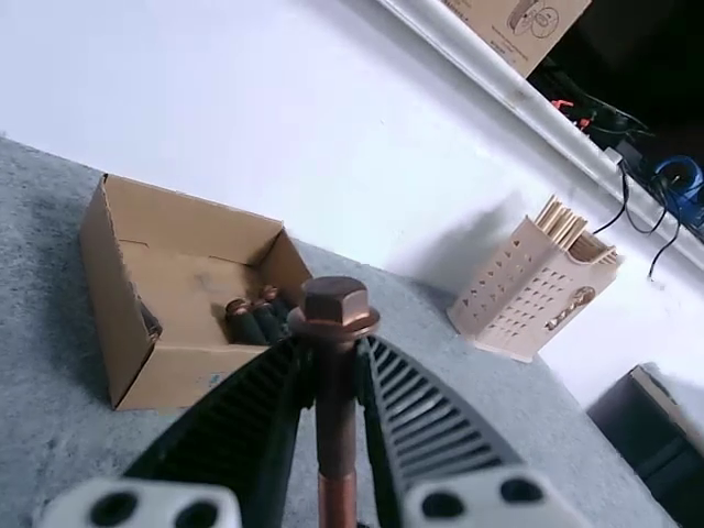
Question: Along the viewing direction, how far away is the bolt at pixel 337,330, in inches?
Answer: about 5.0 in

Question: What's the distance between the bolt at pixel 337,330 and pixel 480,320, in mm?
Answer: about 514 mm

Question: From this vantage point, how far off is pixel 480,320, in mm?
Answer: about 611 mm

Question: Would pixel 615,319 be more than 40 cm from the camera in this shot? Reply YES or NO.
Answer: YES

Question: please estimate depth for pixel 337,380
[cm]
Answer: about 12.8 cm

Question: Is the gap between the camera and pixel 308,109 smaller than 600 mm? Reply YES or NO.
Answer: YES

